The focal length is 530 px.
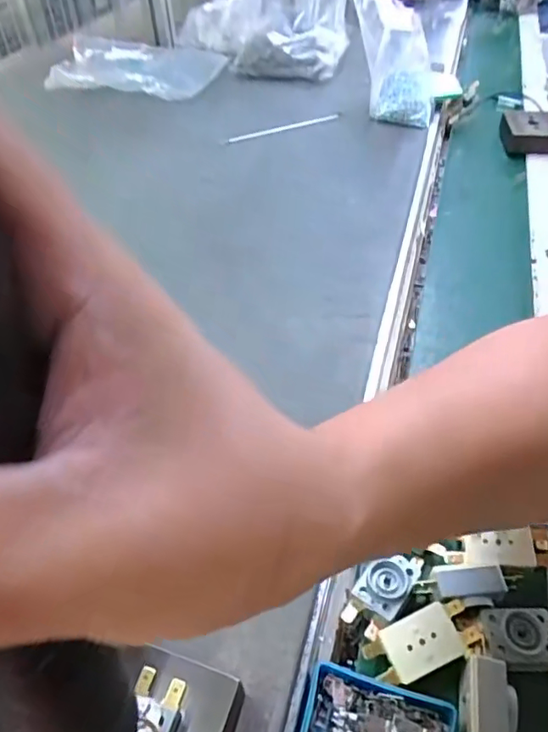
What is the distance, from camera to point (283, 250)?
0.496 metres

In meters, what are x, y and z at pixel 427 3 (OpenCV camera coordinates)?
(0.321, -0.755, 1.097)

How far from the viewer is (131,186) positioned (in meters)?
0.595

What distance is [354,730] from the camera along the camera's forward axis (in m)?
0.256

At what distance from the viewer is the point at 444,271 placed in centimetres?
52.6

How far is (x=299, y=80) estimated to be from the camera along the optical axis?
765 millimetres

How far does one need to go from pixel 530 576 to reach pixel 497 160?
53.9 centimetres

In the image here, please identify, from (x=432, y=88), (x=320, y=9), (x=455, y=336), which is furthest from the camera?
(x=320, y=9)

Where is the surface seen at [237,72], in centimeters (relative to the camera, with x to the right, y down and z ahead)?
(-5.3, -43.5, 78.0)

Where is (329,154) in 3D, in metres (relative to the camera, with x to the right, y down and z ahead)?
(0.066, -0.252, 0.627)

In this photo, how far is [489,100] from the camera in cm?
72.3

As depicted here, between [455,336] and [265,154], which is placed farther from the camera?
[265,154]

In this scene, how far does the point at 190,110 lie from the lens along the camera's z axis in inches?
29.23

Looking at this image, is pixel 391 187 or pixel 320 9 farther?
pixel 320 9

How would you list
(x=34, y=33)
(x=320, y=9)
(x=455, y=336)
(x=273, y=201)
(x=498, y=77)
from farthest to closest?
(x=34, y=33)
(x=498, y=77)
(x=320, y=9)
(x=273, y=201)
(x=455, y=336)

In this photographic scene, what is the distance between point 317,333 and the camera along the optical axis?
43.0 cm

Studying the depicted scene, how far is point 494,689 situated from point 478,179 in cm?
55.2

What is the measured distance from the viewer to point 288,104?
0.786 metres

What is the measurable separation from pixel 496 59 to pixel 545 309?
2.836 feet

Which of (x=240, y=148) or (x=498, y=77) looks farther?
(x=498, y=77)

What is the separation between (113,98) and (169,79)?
0.303ft

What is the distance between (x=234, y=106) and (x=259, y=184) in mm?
275

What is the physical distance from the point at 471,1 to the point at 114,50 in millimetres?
812
